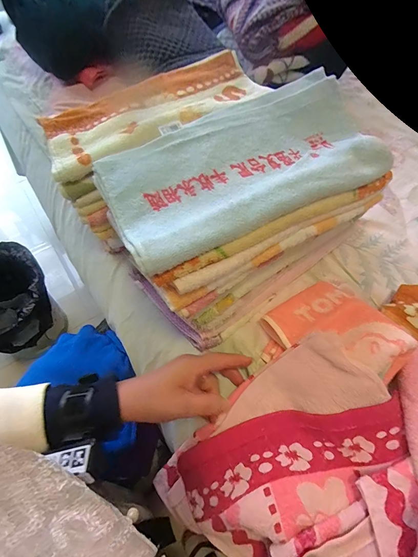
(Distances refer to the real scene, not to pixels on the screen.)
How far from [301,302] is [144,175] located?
10.12 inches

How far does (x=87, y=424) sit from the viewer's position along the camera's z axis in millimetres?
302

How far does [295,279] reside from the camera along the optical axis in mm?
444

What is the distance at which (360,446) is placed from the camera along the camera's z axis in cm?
32.4

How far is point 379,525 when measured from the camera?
0.912 ft

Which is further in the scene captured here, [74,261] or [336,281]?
[74,261]

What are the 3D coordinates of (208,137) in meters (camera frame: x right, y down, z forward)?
(0.000, -0.169, 0.351)

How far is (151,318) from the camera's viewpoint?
0.43m

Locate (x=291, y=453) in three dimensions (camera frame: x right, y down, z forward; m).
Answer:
(0.092, 0.197, 0.328)

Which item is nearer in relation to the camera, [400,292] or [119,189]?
[119,189]

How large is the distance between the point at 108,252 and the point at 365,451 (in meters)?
0.44

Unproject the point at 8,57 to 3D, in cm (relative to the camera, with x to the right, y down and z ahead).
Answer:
(-51.7, -57.1, 75.5)

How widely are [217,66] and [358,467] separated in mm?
596

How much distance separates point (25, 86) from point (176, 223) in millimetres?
747

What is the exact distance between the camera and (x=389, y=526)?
0.28 metres

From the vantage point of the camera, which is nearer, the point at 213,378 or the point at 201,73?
the point at 213,378

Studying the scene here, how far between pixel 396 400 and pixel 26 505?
0.36m

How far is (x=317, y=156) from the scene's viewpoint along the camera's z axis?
0.35 meters

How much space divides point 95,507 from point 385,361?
0.31 metres

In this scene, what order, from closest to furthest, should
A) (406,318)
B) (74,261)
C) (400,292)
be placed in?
(406,318) → (400,292) → (74,261)

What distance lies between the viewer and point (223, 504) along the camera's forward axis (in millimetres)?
318

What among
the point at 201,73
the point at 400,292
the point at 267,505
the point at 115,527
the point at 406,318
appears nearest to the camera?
the point at 115,527

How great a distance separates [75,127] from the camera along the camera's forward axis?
43.3 centimetres
